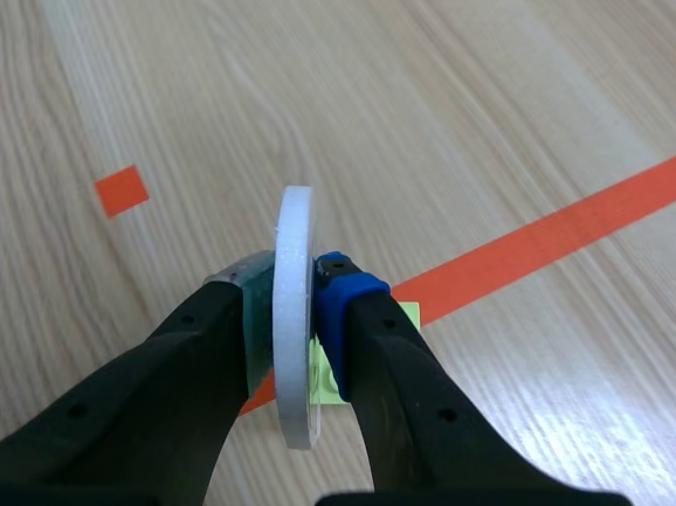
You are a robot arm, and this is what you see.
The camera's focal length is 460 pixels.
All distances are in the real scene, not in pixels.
est. distance the spot at <363, 66> to the spot at <173, 452>: 212 mm
viewer distance to the disc near <295, 321>: 93 mm
estimated depth of the spot at <481, 90>: 235 mm
closer to viewer the spot at <173, 452> vs the spot at <499, 206>: the spot at <173, 452>
depth offset the spot at <363, 66> relative to the spot at <454, 299>: 46 mm
Distance (the spot at <499, 206>, the disc near <295, 321>): 148 mm
